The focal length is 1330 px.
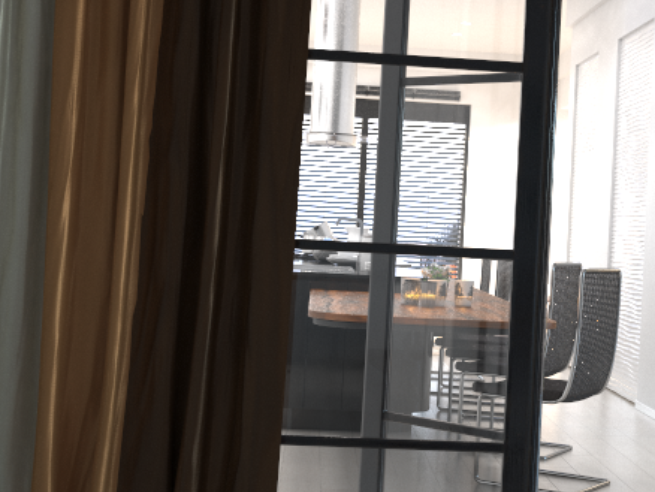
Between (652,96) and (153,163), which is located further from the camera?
(652,96)

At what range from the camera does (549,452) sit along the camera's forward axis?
23.2 feet

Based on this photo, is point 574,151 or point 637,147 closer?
point 637,147

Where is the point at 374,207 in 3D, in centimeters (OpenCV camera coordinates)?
(13, -11, 359)

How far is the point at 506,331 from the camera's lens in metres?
3.60

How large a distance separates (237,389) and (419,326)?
0.61 meters

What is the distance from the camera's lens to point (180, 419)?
330 centimetres

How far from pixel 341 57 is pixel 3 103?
0.88 metres

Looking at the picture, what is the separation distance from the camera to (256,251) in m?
3.20

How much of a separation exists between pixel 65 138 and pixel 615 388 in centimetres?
724

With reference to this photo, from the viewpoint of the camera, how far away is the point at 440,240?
3592 mm

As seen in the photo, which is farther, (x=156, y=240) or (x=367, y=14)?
(x=367, y=14)

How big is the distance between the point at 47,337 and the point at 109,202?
35cm

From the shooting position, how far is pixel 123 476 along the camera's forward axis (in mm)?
3273

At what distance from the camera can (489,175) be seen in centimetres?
359

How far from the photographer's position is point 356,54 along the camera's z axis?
3575 mm

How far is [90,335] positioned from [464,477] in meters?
1.08

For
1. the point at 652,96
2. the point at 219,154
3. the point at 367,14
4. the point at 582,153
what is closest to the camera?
the point at 219,154

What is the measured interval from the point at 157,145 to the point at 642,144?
6.57 metres

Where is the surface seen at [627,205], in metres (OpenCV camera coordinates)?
(2.21, -0.30, 9.64)

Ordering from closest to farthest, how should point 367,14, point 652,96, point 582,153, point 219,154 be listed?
1. point 219,154
2. point 367,14
3. point 652,96
4. point 582,153

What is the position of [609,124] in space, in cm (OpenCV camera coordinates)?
(222, -95, 1026)

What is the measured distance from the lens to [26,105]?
3.28 meters
